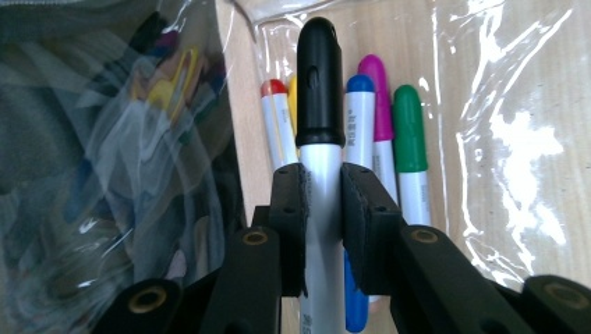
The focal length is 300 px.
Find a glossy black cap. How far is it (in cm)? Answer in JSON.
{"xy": [318, 49], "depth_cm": 11.4}
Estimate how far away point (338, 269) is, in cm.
10.2
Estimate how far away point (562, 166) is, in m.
0.163
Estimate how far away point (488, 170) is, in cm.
17.0
